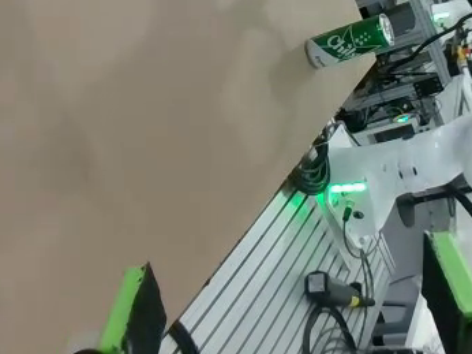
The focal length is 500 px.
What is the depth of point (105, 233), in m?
0.383
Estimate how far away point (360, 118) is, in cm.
289.8
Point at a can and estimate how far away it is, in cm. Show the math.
Position in the image: (366, 36)
Edges: (307, 55), (390, 28)
Apparent size = √((390 - 307)² + (55 - 28)²) = 87 px
True size ≈ 14.0 cm
Distance = focal length · true size / apparent size = 500 · 14.0 / 87 = 80.5 cm
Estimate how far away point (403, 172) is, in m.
0.918
